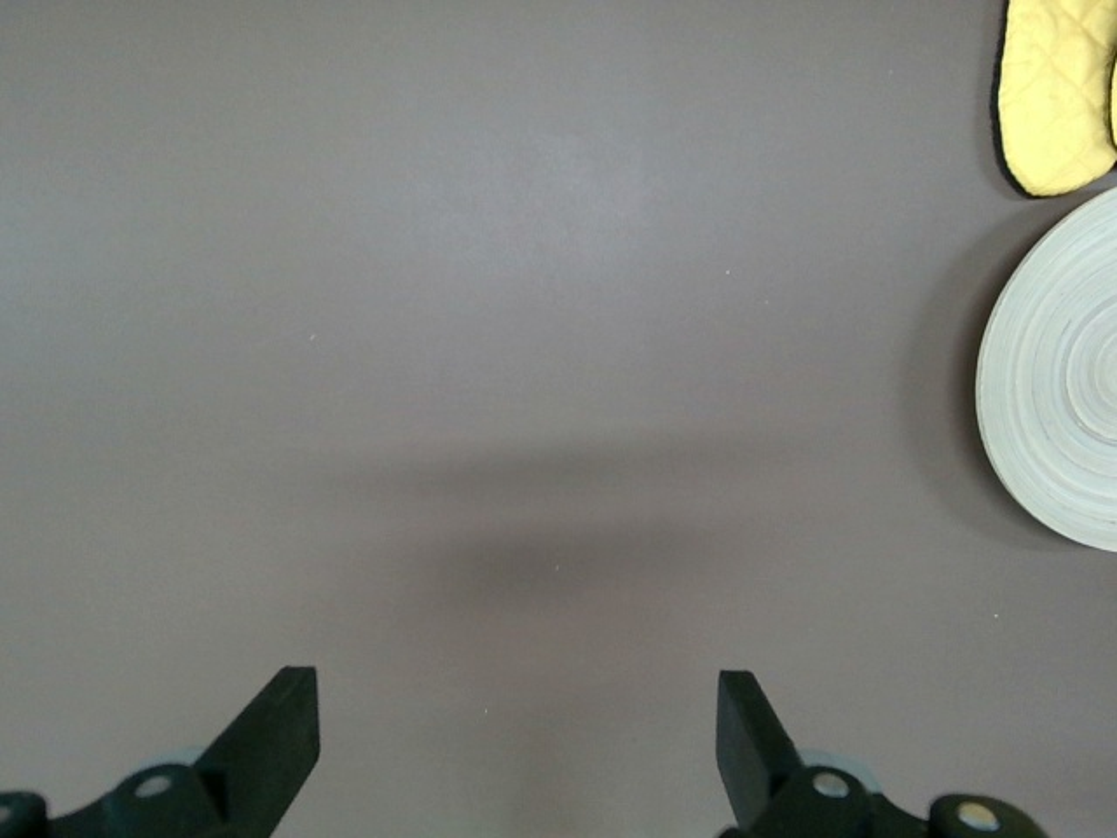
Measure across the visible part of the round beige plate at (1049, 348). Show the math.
Actual size ≈ 22.7 cm
Edge pixels: (1047, 234), (1047, 524)
Size in pixels = 524 − 234 = 290 px
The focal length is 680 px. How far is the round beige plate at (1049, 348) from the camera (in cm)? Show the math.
Depth = focal length × actual size ÷ size in pixels = 680 × 22.7 ÷ 290 = 53.2 cm
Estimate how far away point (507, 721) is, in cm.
60.0
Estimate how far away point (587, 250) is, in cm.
53.3
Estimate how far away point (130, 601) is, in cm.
58.3
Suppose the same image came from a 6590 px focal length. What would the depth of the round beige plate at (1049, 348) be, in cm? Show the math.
Depth = focal length × actual size ÷ size in pixels = 6590 × 22.7 ÷ 290 = 515.8 cm
